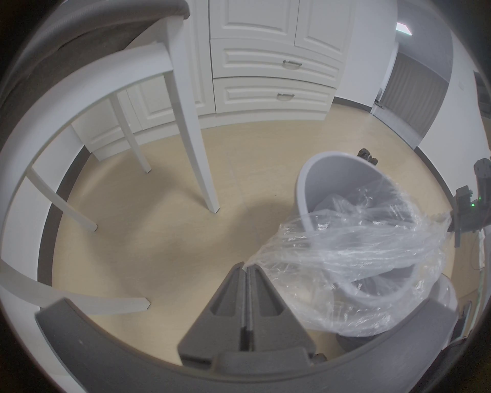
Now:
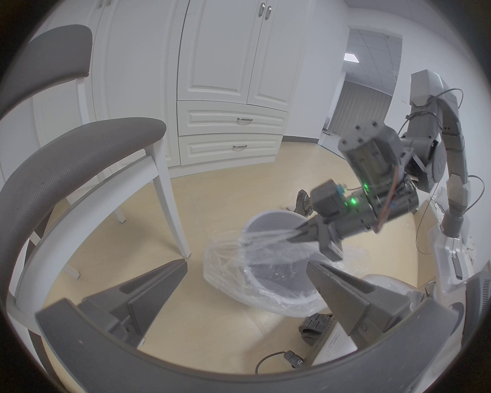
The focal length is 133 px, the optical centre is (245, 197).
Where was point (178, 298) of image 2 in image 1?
[197, 260]
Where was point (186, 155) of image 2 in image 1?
[222, 102]
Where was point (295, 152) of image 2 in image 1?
[346, 116]
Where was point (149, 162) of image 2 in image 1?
[159, 49]
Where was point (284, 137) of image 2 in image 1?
[335, 97]
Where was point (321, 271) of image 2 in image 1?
on the gripper
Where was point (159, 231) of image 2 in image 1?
[186, 181]
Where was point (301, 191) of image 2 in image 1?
[363, 150]
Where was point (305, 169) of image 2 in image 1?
[359, 135]
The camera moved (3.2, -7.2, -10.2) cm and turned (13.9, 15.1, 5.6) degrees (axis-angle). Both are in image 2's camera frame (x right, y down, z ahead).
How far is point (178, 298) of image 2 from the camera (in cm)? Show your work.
Same point in image 1: (197, 260)
Lens distortion: too large to triangulate
Estimated depth ≈ 32.2 cm
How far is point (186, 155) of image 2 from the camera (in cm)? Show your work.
Same point in image 1: (222, 102)
Lens distortion: too large to triangulate
Estimated depth ≈ 72.3 cm
